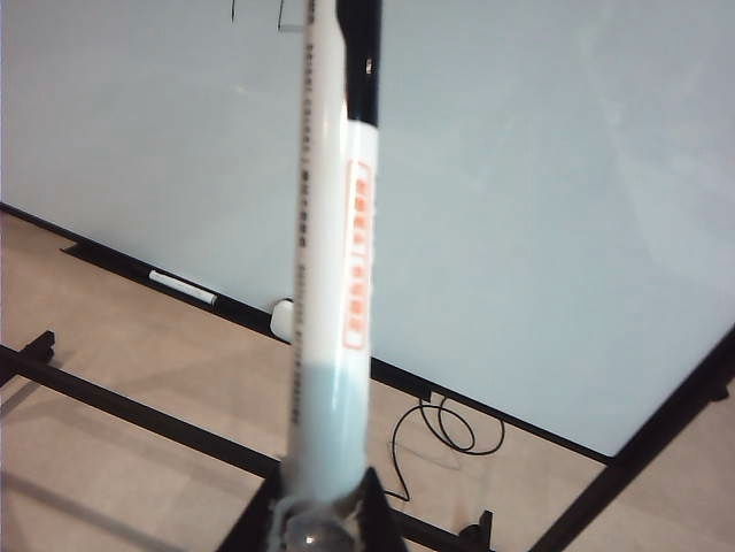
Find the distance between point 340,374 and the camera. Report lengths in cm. Approximately 8.6 cm
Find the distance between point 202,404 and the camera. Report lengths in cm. Approximately 145.6 cm
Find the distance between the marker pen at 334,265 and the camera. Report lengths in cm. Approximately 8.5 cm
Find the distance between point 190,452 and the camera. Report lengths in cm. Approximately 133.1 cm
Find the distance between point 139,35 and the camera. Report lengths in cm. Approximately 61.6 cm
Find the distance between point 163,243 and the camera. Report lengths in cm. Approximately 77.9 cm
